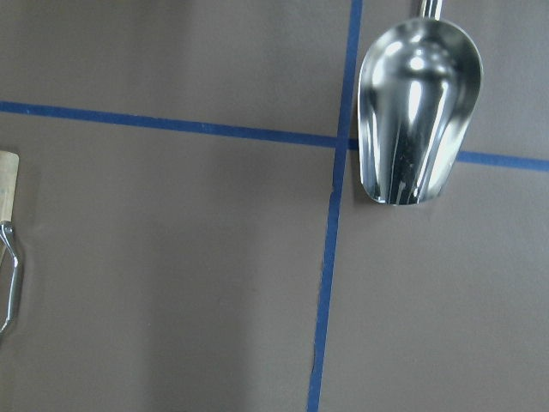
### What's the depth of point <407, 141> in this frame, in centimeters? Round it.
33 centimeters

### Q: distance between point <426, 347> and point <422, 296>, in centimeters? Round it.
4 centimeters

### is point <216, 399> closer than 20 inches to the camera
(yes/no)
Yes

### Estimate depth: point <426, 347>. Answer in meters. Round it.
0.35 meters

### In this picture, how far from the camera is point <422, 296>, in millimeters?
352 millimeters

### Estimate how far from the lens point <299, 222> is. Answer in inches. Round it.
14 inches

